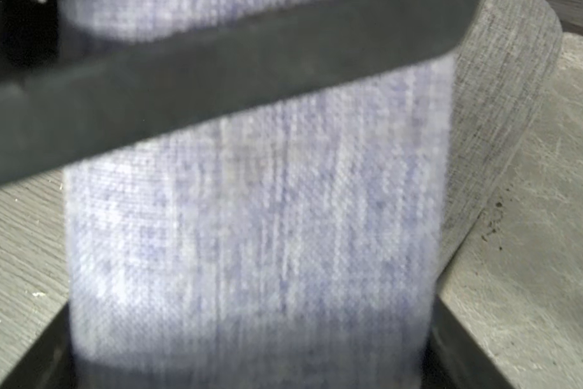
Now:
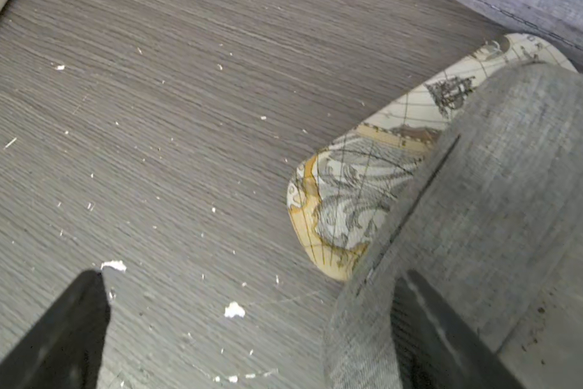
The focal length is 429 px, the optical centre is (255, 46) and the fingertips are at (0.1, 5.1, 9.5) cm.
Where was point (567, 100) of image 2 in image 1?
[513, 10]
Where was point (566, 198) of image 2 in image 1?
[515, 100]
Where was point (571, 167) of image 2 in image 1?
[519, 71]
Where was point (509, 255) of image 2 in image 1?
[465, 155]
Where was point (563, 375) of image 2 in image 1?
[518, 257]
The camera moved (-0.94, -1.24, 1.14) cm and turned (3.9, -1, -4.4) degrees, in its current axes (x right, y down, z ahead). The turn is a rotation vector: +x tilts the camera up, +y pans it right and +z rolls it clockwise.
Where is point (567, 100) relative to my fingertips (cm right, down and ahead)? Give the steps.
In image 1: (513, 10)
Lens distortion: small
With the camera's turn undone = (513, 10) rotated by (-3.9, 1, 4.4) degrees = (524, 59)
Parallax in x = 524 - 567 = -43 px
Pixels from centre = 524 - 255 = 269 px
Depth = (focal length * move right - pixels from centre * move ahead) / parallax = (429 * (-0.94) - 269 * 1.14) / (-43) = (-403.26 - 306.66) / (-43) = -709.92 / (-43) = 16.5 cm
Right of the camera = (x - centre x) * depth / focal length = (567 - 255) * 16.5 / 429 = 12.0 cm
Down from the camera = (y - centre y) * depth / focal length = (100 - 46) * 16.5 / 429 = 2.1 cm
From the fingertips = (right, down, depth) - fingertips = (12.0, 2.1, 16.5) - (0.1, 5.1, 9.5) = (11.9, -3.0, 7.0) cm
Is that point where the fingertips would close? no
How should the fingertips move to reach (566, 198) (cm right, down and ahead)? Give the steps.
In image 1: (515, 100)
Lens distortion: small, but non-square pixels can throw off triangulation
Depth: about 16.1 cm
Right of the camera: about 11.7 cm
Down from the camera: about 5.4 cm
From the fingertips = (right, down, depth) - fingertips = (11.7, 5.4, 16.1) - (0.1, 5.1, 9.5) = (11.6, 0.3, 6.6) cm
Is that point where the fingertips would close? no
